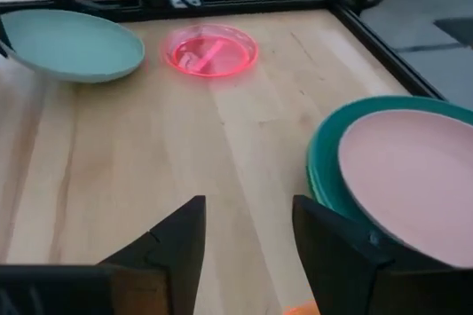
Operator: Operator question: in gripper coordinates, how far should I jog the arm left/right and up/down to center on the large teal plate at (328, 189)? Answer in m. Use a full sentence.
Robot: Move the gripper 0.091 m to the right and 0.069 m down.
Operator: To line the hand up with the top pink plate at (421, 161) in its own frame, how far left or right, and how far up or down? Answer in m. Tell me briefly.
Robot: Shift 0.212 m to the right and 0.060 m down.
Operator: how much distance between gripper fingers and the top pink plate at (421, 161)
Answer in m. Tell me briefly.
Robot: It measures 0.297 m.
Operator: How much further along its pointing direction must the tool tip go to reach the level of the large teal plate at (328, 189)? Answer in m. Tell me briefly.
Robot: Estimated 0.147 m.
